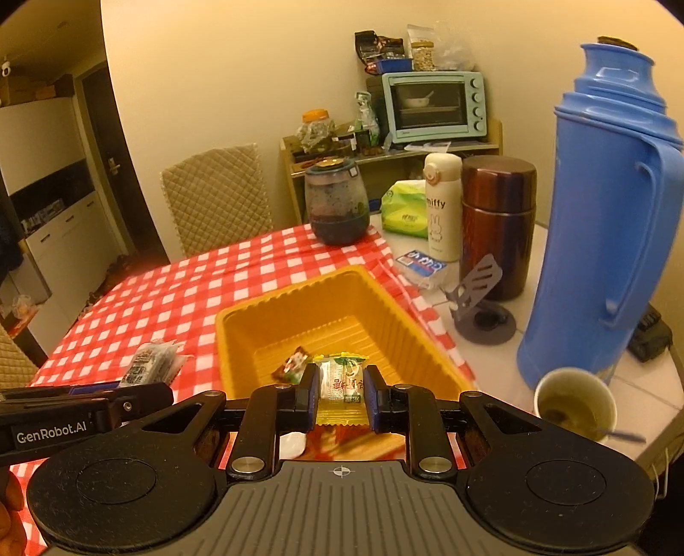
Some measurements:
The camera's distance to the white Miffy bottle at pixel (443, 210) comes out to 19 in.
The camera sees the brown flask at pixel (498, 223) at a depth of 15 in.
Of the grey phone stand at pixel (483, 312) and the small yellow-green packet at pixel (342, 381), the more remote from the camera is the grey phone stand.
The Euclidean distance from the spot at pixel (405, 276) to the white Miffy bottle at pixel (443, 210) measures 5 in.
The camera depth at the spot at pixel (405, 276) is 20 in.
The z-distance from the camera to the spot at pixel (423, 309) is 18 in.
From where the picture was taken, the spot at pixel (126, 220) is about 109 in away.
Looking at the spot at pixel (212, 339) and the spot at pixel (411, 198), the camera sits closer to the spot at pixel (212, 339).
